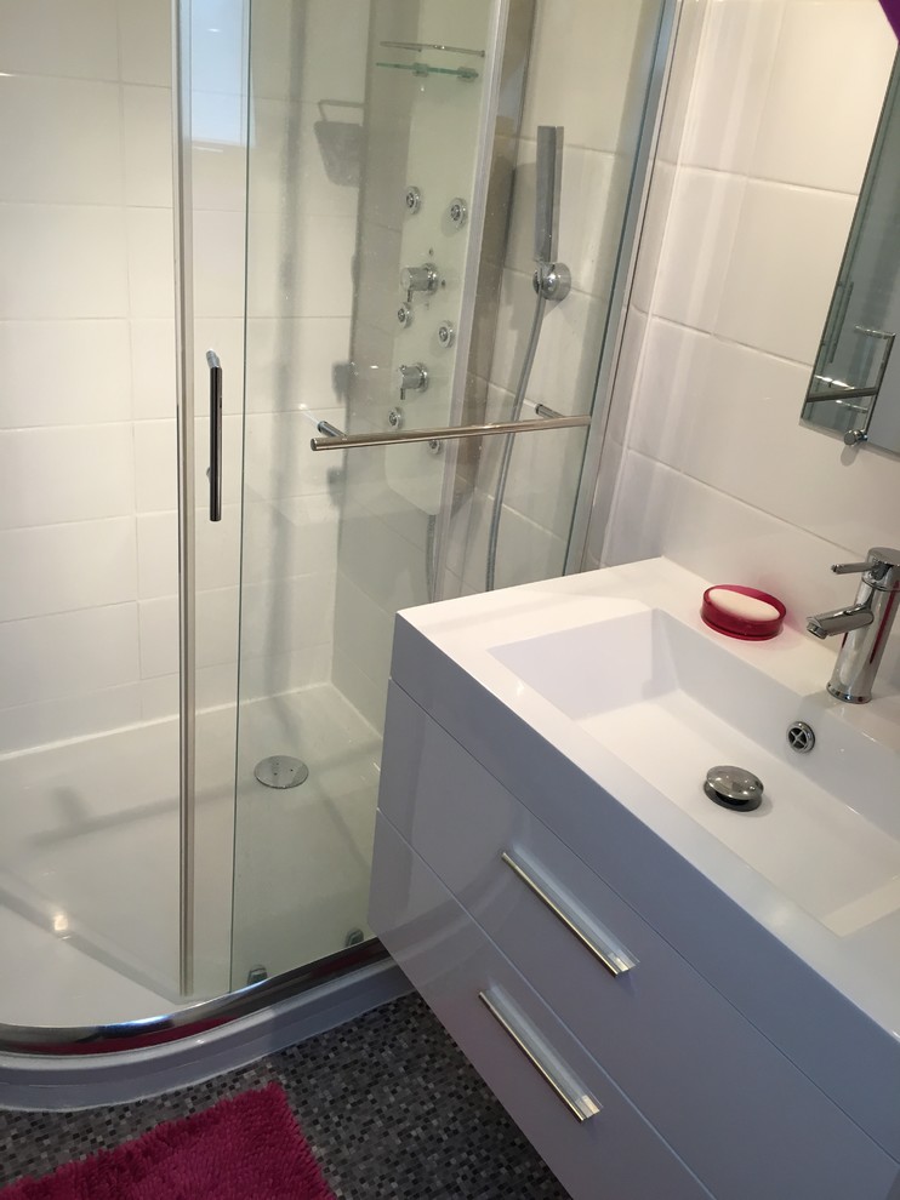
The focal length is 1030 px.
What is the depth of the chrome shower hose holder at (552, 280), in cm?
155.1
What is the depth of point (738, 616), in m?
1.357
